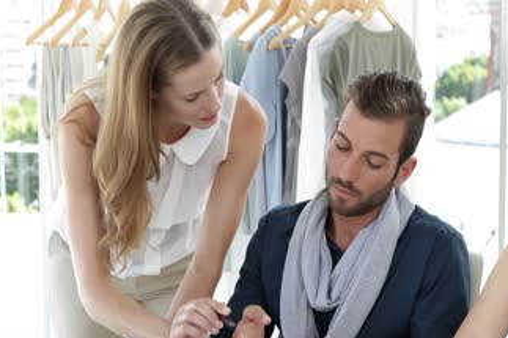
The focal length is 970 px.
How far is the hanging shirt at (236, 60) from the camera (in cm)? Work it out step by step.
Edges: (236, 38), (236, 84)
Real size: about 13.4 cm
Size in the image = 84 - 38 = 46 px
Distance = focal length * real size / size in the image = 970 * 13.4 / 46 = 282.6 cm
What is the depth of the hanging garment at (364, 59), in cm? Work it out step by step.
Edges: (321, 83), (413, 44)
Real size: about 27.7 cm
Size in the image = sqrt((413 - 321)^2 + (83 - 44)^2) = 100 px
Distance = focal length * real size / size in the image = 970 * 27.7 / 100 = 268.7 cm
